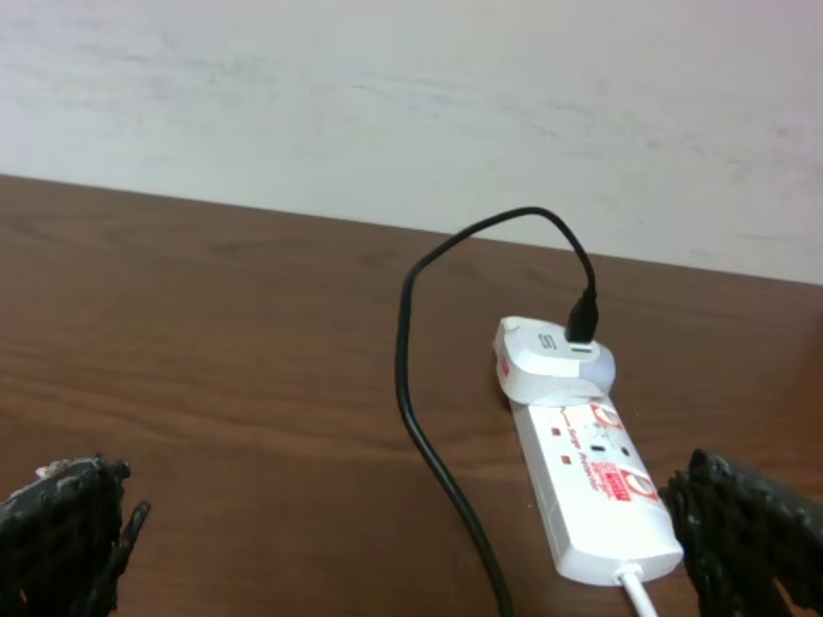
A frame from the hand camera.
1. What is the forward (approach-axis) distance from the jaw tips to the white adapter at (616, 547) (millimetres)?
about 118 millimetres
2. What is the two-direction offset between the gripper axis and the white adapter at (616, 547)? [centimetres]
10.7 centimetres to the right, 14.0 centimetres down
